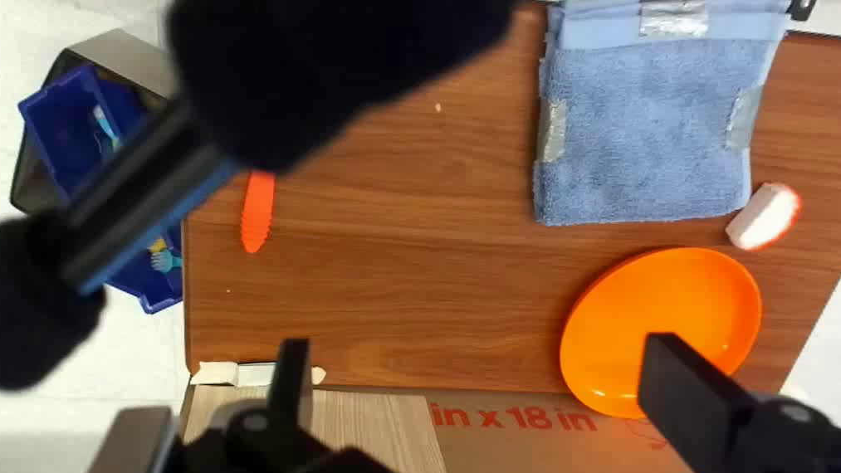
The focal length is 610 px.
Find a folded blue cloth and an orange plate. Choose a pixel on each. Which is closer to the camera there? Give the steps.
Folded blue cloth: pixel (642, 136), depth ≈ 47.5 cm
Orange plate: pixel (659, 301), depth ≈ 55.8 cm
Depths: 47.5 < 55.8
Closer to the camera: folded blue cloth
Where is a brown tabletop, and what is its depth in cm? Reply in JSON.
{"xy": [440, 310], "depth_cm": 55.2}
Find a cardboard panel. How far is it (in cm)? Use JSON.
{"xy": [555, 451], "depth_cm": 56.2}
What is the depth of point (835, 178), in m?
0.512
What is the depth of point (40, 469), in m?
1.106
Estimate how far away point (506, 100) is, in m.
0.467
